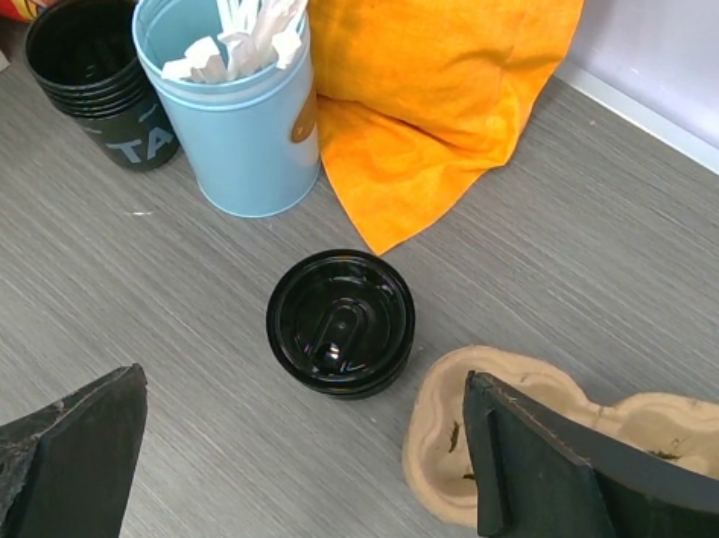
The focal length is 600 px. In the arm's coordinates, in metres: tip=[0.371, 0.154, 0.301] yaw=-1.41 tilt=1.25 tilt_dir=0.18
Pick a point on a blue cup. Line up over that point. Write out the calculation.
Blue cup: pixel (247, 131)
Where the gripper would land: (329, 490)
Error right in the image ≈ -0.050 m
Error up in the image ≈ 0.212 m
Image right, in the arm's axes = (cos(yaw), sin(yaw)) = (cos(-1.41), sin(-1.41)) = (0.160, -0.987)
Image up, in the arm's axes = (-sin(yaw), cos(yaw)) = (0.987, 0.160)
Move = error right × image right + error up × image up = -0.050 × (0.160, -0.987) + 0.212 × (0.987, 0.160) = (0.201, 0.083) m
Target = tip + move = (0.371, 0.154) + (0.201, 0.083) = (0.572, 0.237) m
Distance to move = √(0.201² + 0.083²) = 0.217 m
Already lined up (within 0.02 m)? 0.217 ≥ 0.02, so no
